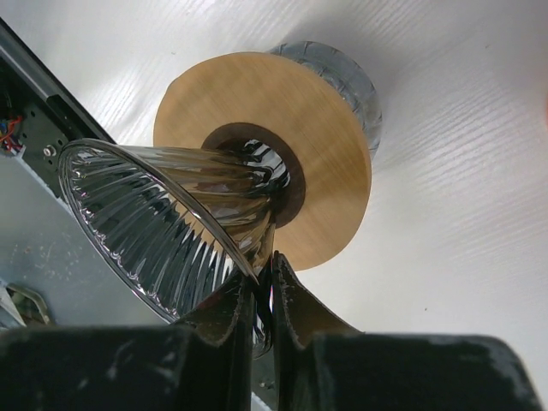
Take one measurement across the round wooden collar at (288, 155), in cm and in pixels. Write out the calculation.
True size ≈ 10.7 cm
Edge pixels: (190, 68), (361, 220)
Size in the image = √((361 − 190)² + (220 − 68)²) = 229 px
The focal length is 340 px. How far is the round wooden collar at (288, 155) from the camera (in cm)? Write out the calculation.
Distance from the camera = focal length × true size / size in the image = 340 × 10.7 / 229 = 15.9 cm
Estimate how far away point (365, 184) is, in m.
0.150
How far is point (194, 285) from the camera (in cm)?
17.4
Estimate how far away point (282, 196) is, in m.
0.170
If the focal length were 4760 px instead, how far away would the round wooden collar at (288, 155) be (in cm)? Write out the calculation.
Distance from the camera = focal length × true size / size in the image = 4760 × 10.7 / 229 = 222.4 cm
